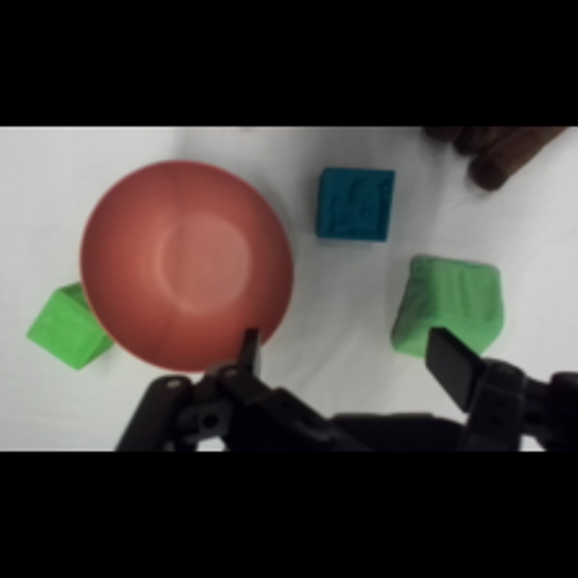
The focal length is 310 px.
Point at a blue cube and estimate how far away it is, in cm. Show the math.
Pixel: (354, 205)
Endpoints: (318, 203), (390, 207)
Apparent size = √((390 − 318)² + (207 − 203)²) = 72 px
Physical size ≈ 5.8 cm
Depth = focal length × physical size ÷ apparent size = 310 × 5.8 ÷ 72 = 25.0 cm
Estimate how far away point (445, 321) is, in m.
0.269
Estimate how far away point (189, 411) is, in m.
0.096
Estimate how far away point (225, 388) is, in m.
0.101
